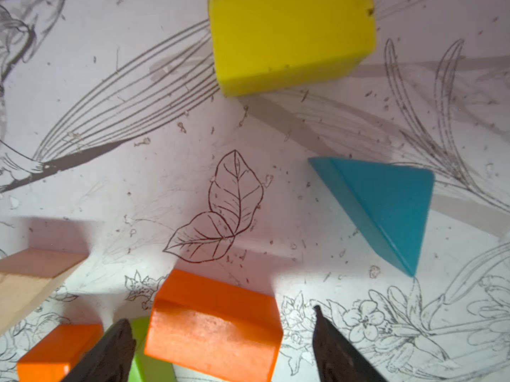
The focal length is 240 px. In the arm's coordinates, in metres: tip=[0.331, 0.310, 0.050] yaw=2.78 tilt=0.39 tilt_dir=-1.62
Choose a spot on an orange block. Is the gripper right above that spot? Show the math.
Orange block: at (215, 331)
Going straight down, the gripper lands at: (225, 314)
Offset right in the image ≈ -0.004 m
Offset up in the image ≈ -0.007 m
Image right, in the arm's axes = (cos(yaw), sin(yaw)) = (cos(2.78), sin(2.78)) = (-0.935, 0.354)
Image up, in the arm's axes = (-sin(yaw), cos(yaw)) = (-0.354, -0.935)
Move = offset right * image right + offset up * image up = -0.004 * (-0.935, 0.354) + (-0.007) * (-0.354, -0.935) = (0.006, 0.005) m
New position = tip + move = (0.331, 0.310) + (0.006, 0.005) = (0.337, 0.315) m
Length of the move = sqrt(0.006^2 + 0.005^2) = 0.008 m
Lined up (within 0.02 m)? 0.008 < 0.02, so yes
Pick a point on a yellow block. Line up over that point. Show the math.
Yellow block: at (288, 36)
Going straight down, the gripper lands at: (225, 314)
Offset right in the image ≈ 0.023 m
Offset up in the image ≈ 0.108 m
Image right, in the arm's axes = (cos(yaw), sin(yaw)) = (cos(2.78), sin(2.78)) = (-0.935, 0.354)
Image up, in the arm's axes = (-sin(yaw), cos(yaw)) = (-0.354, -0.935)
Move = offset right * image right + offset up * image up = 0.023 * (-0.935, 0.354) + 0.108 * (-0.354, -0.935) = (-0.060, -0.093) m
New position = tip + move = (0.331, 0.310) + (-0.060, -0.093) = (0.271, 0.217) m
Length of the move = sqrt((-0.060)^2 + (-0.093)^2) = 0.111 m
Already lined up (within 0.02 m)? 0.111 >= 0.02, so no
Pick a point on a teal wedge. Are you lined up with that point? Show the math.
Teal wedge: at (380, 205)
Going straight down, the gripper lands at: (225, 314)
Offset right in the image ≈ 0.061 m
Offset up in the image ≈ 0.048 m
Image right, in the arm's axes = (cos(yaw), sin(yaw)) = (cos(2.78), sin(2.78)) = (-0.935, 0.354)
Image up, in the arm's axes = (-sin(yaw), cos(yaw)) = (-0.354, -0.935)
Move = offset right * image right + offset up * image up = 0.061 * (-0.935, 0.354) + 0.048 * (-0.354, -0.935) = (-0.074, -0.023) m
New position = tip + move = (0.331, 0.310) + (-0.074, -0.023) = (0.257, 0.287) m
Length of the move = sqrt((-0.074)^2 + (-0.023)^2) = 0.077 m
Lined up (within 0.02 m)? 0.077 >= 0.02, so no
